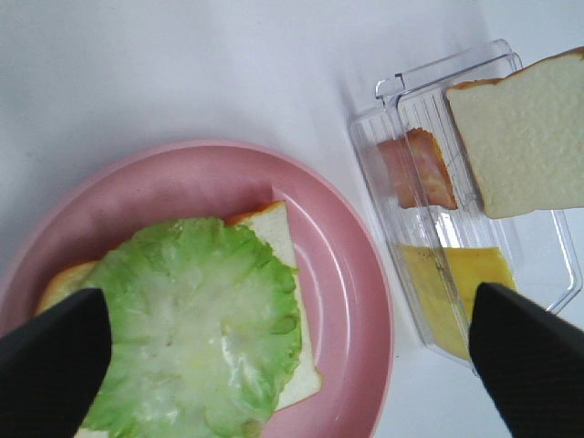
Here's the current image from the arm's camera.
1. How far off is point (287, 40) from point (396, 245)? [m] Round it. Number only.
0.15
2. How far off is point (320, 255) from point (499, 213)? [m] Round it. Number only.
0.17
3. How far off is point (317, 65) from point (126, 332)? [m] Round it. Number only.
0.19
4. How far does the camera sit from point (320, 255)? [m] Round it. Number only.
0.27
